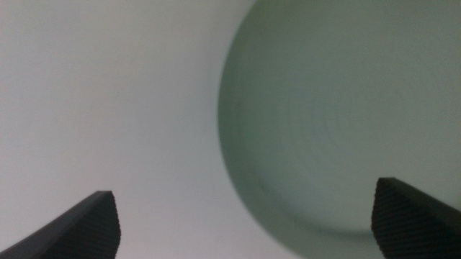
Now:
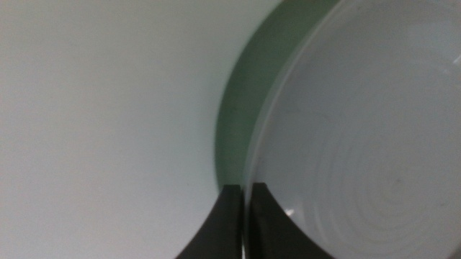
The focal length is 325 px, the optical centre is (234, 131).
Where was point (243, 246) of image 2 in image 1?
on the gripper
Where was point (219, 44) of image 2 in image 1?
out of view
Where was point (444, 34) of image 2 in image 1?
out of view
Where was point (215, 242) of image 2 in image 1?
on the gripper
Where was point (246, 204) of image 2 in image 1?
on the gripper
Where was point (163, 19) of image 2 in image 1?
out of view
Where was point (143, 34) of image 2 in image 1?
out of view
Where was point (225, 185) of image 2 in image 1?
on the gripper
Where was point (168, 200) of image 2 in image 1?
out of view
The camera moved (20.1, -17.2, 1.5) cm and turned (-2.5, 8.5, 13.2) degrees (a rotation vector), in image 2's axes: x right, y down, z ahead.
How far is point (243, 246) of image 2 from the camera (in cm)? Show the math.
Same point in image 1: it moves with the camera, so can't triangulate
Estimated depth ≈ 10.6 cm
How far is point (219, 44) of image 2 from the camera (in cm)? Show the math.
Same point in image 1: out of view, so can't triangulate
Estimated depth ≈ 16.1 cm
